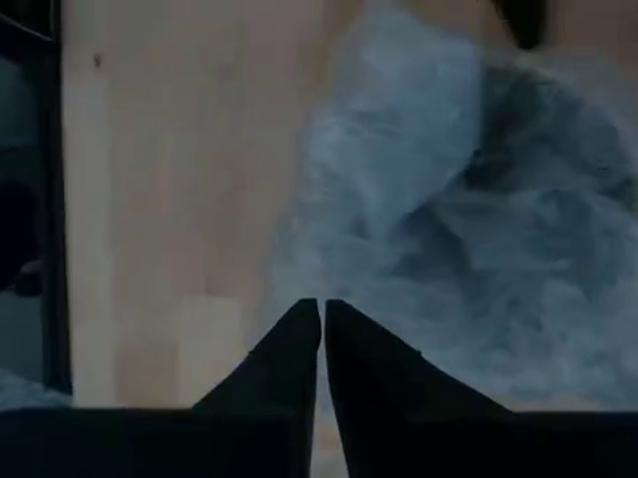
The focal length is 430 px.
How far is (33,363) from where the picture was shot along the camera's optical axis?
271 mm

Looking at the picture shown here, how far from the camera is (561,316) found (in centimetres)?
24.3

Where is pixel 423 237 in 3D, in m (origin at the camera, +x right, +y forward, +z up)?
(0.057, 0.246, 0.001)

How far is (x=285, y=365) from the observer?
0.067m

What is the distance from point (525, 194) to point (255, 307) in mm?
162

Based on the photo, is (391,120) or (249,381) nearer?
(249,381)

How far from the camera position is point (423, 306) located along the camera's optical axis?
248 millimetres

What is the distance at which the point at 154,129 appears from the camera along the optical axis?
253 mm

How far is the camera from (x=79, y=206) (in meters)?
0.260

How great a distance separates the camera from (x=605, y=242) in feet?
0.786

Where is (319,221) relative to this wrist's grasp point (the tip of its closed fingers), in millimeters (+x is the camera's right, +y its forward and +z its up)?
(0, 140, 29)

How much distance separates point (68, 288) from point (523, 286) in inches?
10.80

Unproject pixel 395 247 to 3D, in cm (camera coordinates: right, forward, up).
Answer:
(4.2, 24.7, -0.5)

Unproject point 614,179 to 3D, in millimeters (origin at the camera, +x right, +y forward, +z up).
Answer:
(152, 237, 31)

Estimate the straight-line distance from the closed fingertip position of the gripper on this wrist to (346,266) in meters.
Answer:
0.142

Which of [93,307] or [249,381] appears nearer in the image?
[249,381]

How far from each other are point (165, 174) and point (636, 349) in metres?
0.279

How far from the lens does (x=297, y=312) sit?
91mm

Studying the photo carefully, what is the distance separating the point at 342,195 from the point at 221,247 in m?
0.078

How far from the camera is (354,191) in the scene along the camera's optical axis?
0.246 metres

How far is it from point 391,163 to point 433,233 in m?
0.045

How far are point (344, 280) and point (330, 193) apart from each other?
0.051 meters

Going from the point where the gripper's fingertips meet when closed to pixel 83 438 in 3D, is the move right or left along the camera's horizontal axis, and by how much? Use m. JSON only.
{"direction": "left", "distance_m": 0.018}

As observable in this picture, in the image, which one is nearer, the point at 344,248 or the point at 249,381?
the point at 249,381

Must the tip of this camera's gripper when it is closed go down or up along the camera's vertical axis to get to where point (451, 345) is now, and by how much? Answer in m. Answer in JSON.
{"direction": "down", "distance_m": 0.041}
